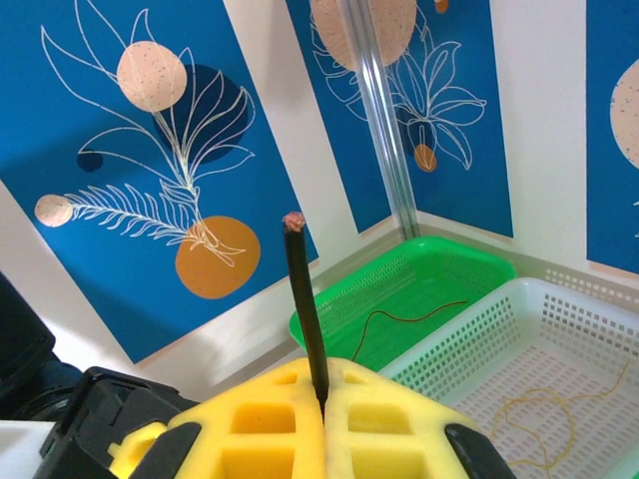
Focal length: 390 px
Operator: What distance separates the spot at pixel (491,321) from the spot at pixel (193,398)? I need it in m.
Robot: About 0.594 metres
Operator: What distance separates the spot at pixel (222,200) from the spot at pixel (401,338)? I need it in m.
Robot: About 0.422 metres
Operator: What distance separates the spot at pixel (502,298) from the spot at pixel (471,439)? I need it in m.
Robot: About 0.615 metres
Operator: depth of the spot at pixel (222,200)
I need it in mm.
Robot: About 718 millimetres
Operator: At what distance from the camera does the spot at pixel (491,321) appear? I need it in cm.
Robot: About 60.9 centimetres
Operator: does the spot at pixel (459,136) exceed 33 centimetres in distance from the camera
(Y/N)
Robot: Y
